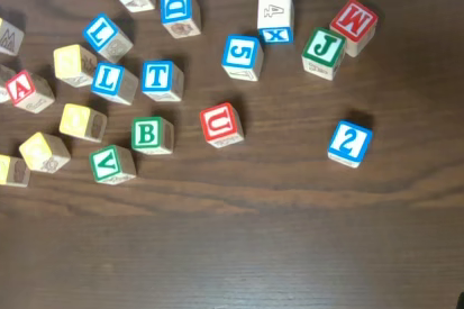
[request] Can the hand, opened 3 centimeters, get around the yellow cube at 43,151? Return a boolean.
[reply] false
